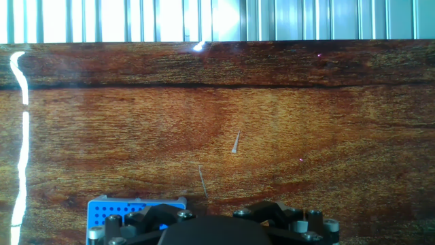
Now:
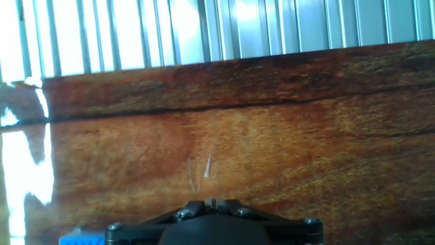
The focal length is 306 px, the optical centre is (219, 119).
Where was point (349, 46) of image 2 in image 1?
[378, 38]
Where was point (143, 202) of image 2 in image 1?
[171, 172]
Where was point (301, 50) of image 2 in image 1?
[333, 38]
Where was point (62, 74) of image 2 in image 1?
[103, 41]
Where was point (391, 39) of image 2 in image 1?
[417, 35]
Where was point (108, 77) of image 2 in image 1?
[147, 47]
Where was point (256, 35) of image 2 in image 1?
[292, 20]
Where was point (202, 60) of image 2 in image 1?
[239, 39]
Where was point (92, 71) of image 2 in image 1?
[132, 40]
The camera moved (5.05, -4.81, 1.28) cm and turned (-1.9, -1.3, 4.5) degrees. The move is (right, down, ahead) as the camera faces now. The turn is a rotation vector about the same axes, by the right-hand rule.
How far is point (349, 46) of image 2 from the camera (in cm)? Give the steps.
In image 1: (378, 38)
Lens distortion: small
Corrected for the turn = (378, 38) rotated by (1.9, 1.3, -4.5) degrees = (381, 13)
Shift in y = 13 - 46 = -33 px
Pixels from centre = 13 - 119 = -106 px
Depth = (focal length * move down - pixels from centre * move ahead) / shift = (306 * (-4.81) - (-106) * 1.28) / (-33) = (-1471.86 - (-135.68)) / (-33) = -1336.18 / (-33) = 40.5 cm
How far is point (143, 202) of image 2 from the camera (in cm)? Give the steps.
In image 1: (171, 172)
Lens distortion: small
Corrected for the turn = (171, 172) rotated by (1.9, 1.3, -4.5) degrees = (182, 165)
Shift in x = 182 - 143 = 39 px
Pixels from centre = 182 - 219 = -37 px
Depth = (focal length * move right - pixels from centre * move ahead) / shift = (306 * 5.05 - (-37) * 1.28) / 39 = (1545.3 - (-47.36)) / 39 = 1592.66 / 39 = 40.8 cm
